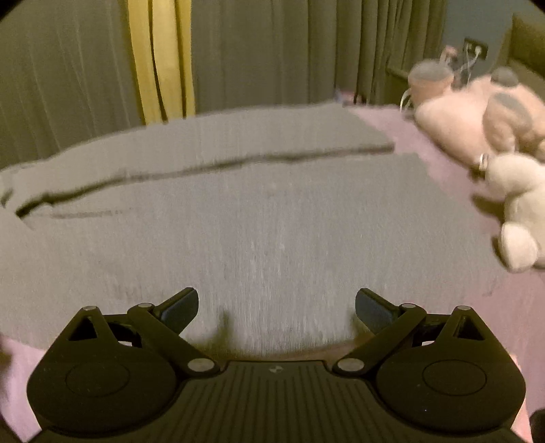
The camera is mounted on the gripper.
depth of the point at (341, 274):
24 cm
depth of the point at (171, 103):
100 cm
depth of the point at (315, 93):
116 cm
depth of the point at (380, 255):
26 cm
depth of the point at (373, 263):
25 cm
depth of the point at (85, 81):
78 cm
